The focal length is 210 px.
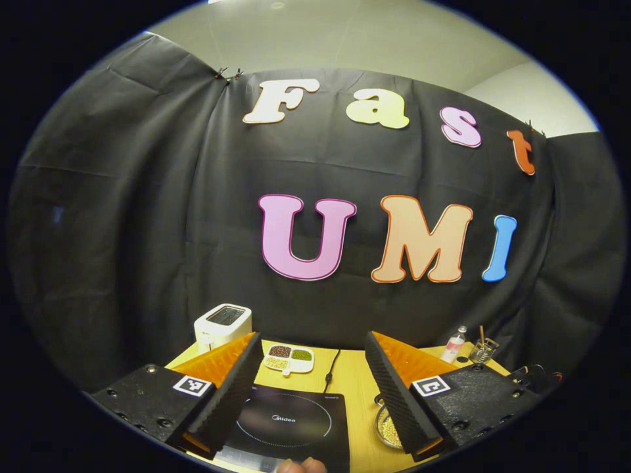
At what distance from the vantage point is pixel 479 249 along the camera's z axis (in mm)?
572

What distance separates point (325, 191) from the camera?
629 mm

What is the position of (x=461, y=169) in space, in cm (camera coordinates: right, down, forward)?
(50.2, -26.7, 56.4)

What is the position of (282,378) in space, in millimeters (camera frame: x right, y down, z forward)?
(-94, 461, 470)

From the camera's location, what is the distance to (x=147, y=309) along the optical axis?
510 millimetres

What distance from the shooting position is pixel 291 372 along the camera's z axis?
504 mm

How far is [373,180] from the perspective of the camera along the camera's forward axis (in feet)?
2.00

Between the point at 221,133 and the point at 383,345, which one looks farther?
the point at 221,133

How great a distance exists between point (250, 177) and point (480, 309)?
1.03 meters

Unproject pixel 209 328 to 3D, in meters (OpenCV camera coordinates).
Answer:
(-0.286, 0.281, 0.463)

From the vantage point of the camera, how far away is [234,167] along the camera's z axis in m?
0.66

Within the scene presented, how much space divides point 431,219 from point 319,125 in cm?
51.6

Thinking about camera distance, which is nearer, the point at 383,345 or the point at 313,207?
the point at 383,345

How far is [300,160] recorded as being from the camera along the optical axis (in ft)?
2.10

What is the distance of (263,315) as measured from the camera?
67.0cm

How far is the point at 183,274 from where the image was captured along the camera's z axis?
640 mm

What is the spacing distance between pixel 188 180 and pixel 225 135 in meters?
0.24

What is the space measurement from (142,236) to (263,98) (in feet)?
2.49

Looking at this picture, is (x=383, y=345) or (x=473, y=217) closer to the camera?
(x=383, y=345)

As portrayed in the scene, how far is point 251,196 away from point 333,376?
696mm

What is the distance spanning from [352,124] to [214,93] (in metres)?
0.68
